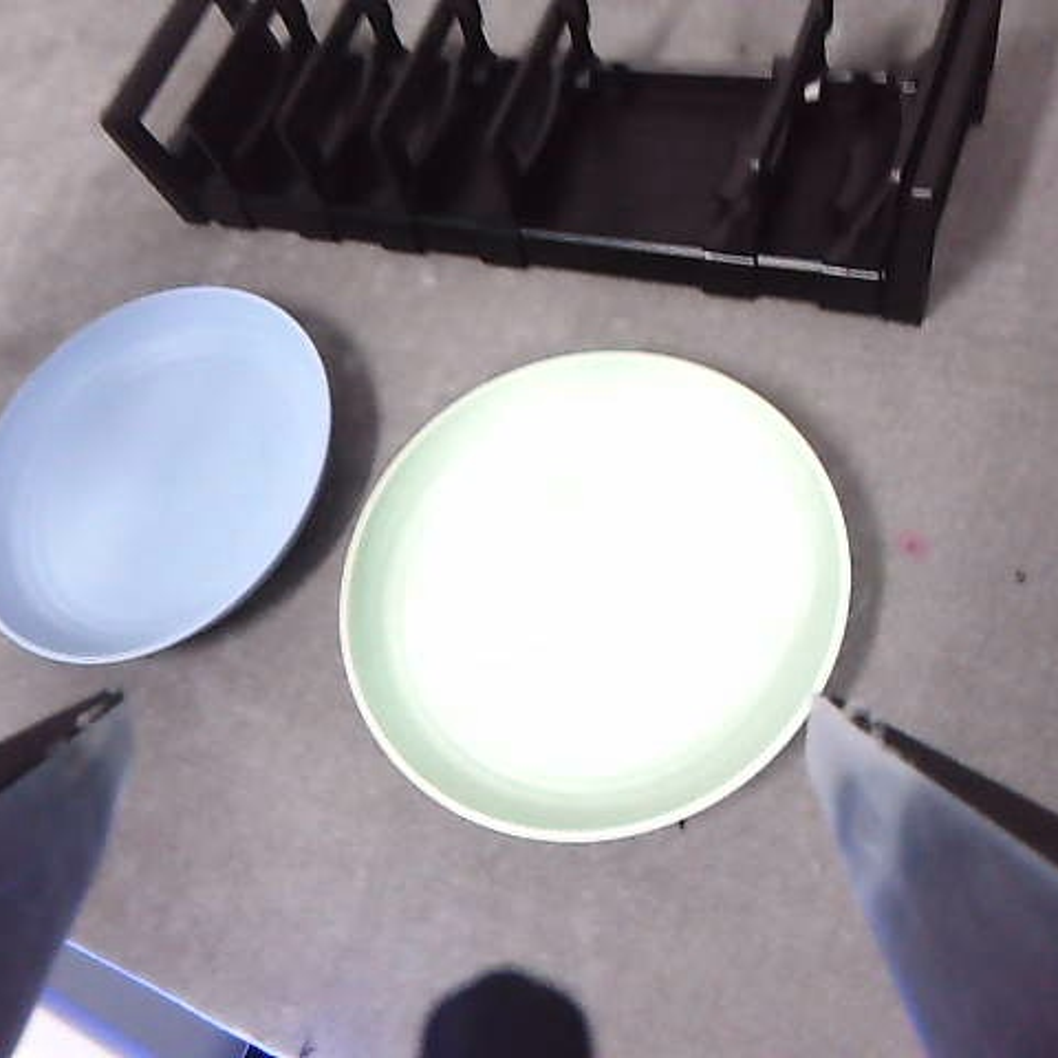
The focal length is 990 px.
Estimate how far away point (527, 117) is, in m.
0.486
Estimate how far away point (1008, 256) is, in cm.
40.5
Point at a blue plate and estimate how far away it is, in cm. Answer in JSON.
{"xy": [148, 472], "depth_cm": 49.8}
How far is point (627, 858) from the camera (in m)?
0.362
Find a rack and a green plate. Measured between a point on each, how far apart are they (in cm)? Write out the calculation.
Rack: pixel (554, 137), depth ≈ 49.3 cm
Green plate: pixel (598, 591), depth ≈ 40.5 cm
Gap in the image plane ≈ 22.0 cm
Depth gap = 49.3 - 40.5 = 8.8 cm
Total distance = sqrt(gap in the image plane^2 + depth gap^2) = sqrt(22.0^2 + 8.8^2) = 23.7 cm
